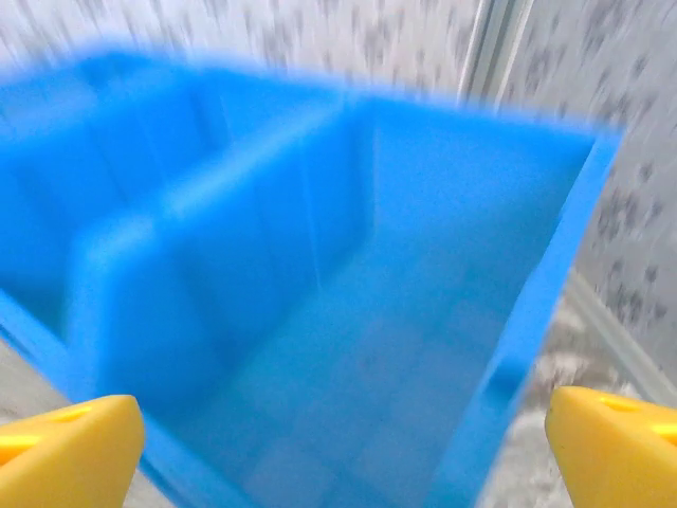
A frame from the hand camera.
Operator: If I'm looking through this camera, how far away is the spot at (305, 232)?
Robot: ~26.1 cm
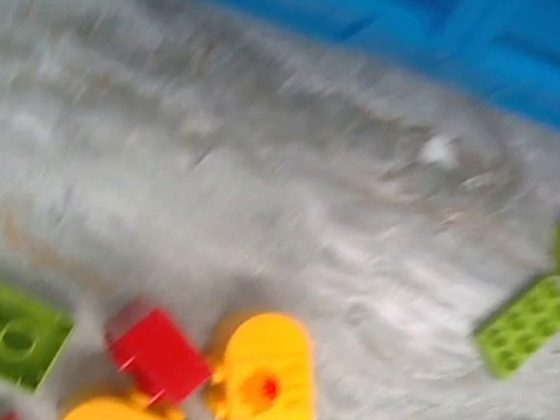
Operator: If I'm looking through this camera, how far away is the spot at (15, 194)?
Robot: ~25.7 cm
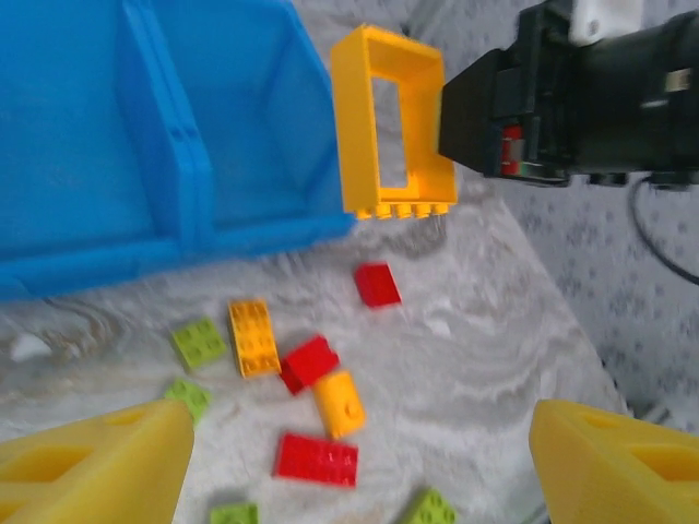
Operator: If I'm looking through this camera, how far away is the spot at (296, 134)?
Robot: ~45.2 cm
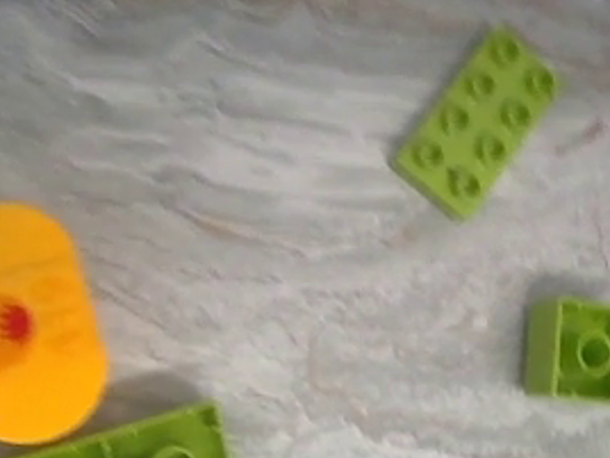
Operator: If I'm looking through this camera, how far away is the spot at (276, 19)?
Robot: ~29.6 cm
